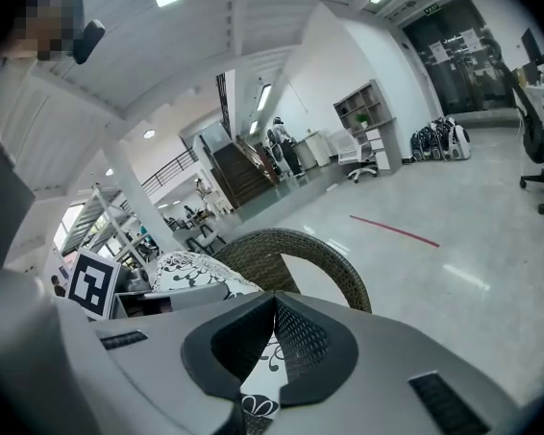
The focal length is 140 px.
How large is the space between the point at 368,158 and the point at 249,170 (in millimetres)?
3940

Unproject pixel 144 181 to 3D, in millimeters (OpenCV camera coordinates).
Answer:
(-6308, -1762, 5792)

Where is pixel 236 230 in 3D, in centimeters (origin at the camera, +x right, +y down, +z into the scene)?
(-55.5, 21.3, 225.8)

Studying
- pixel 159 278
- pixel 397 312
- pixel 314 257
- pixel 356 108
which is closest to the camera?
pixel 159 278

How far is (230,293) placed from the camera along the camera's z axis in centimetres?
17.7

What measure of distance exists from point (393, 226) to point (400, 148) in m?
1.532

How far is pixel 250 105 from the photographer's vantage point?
373.8cm

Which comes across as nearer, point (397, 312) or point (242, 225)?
point (397, 312)

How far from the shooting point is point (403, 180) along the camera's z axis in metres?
1.351

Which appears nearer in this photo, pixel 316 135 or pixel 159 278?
pixel 159 278

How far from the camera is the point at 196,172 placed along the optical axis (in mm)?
6583

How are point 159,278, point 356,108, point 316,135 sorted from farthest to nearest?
point 316,135 > point 356,108 > point 159,278

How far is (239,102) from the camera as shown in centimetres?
298.6

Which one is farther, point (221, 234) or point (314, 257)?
point (221, 234)

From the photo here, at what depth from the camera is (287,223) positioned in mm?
2088

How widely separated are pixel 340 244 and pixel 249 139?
6.484 metres

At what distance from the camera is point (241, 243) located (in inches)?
18.31

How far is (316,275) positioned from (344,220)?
688mm

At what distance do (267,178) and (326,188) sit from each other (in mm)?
2430

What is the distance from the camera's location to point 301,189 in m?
2.339

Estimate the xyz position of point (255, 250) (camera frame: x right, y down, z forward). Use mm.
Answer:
(-54, 105, 458)

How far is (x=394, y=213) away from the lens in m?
1.033

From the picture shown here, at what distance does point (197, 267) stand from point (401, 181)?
2.055m
